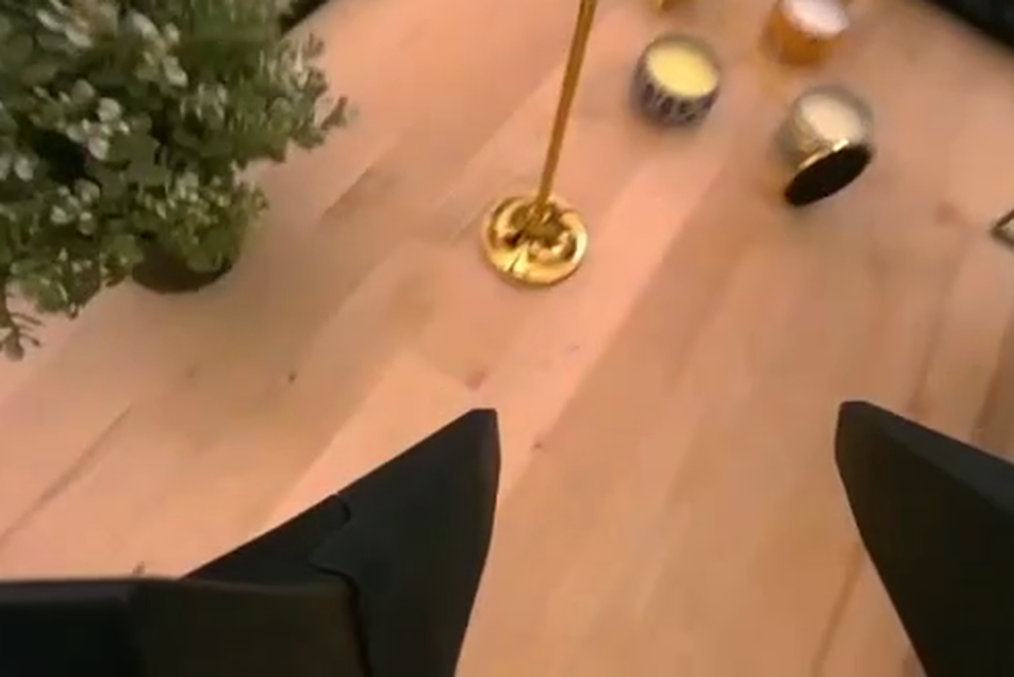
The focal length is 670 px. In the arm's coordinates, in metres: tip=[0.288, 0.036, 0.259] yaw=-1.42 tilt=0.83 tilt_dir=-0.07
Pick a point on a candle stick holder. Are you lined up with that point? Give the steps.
Candle stick holder: pixel (534, 234)
Spot straight below the gripper: (501, 571)
Gap right in the picture: about 0.008 m
Gap up in the picture: about 0.198 m
Picture right, in the arm's axes = (cos(yaw), sin(yaw)) = (cos(-1.42), sin(-1.42)) = (0.150, -0.989)
Picture up, in the arm's axes = (-sin(yaw), cos(yaw)) = (0.989, 0.150)
Move = gap right * picture right + gap up * picture up = 0.008 * (0.150, -0.989) + 0.198 * (0.989, 0.150) = (0.197, 0.022) m
Target = tip + move = (0.288, 0.036) + (0.197, 0.022) = (0.485, 0.058) m
Distance to move = sqrt(0.197^2 + 0.022^2) = 0.198 m
Lined up (within 0.02 m)? 0.198 >= 0.02, so no
